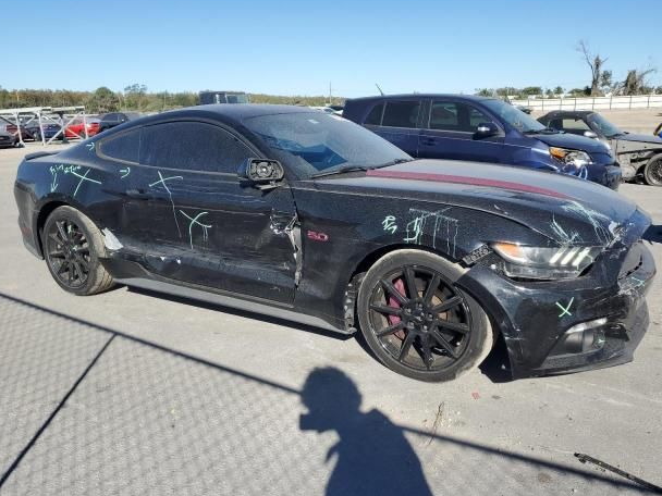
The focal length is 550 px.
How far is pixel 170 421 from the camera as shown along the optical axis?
2841 mm

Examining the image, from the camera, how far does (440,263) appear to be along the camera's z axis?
2917mm

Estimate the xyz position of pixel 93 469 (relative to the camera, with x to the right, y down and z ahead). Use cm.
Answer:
(-107, 100, 248)

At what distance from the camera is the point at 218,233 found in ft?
12.1

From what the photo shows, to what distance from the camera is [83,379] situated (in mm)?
3298

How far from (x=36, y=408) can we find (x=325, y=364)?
1.63 m

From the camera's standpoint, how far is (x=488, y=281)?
9.10ft

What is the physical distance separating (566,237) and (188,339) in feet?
8.24

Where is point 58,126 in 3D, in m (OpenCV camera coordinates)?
(-14.38, -6.40, 28.93)

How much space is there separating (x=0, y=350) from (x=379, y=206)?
2.75m

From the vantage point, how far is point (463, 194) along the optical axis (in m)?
3.00

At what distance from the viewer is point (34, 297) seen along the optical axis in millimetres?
4753

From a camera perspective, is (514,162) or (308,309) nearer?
(308,309)

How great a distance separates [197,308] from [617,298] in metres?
3.00

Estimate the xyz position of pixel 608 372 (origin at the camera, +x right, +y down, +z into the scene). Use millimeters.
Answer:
(1615, 726, 3205)

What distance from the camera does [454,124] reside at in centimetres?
785

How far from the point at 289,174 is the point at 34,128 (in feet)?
99.0

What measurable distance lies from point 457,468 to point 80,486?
5.40ft

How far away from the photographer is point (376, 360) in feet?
11.3

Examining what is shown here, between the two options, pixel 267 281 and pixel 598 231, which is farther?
pixel 267 281

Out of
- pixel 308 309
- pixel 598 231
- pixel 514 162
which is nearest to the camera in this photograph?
pixel 598 231

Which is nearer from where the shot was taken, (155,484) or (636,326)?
(155,484)

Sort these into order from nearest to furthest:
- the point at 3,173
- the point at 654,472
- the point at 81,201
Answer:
the point at 654,472, the point at 81,201, the point at 3,173
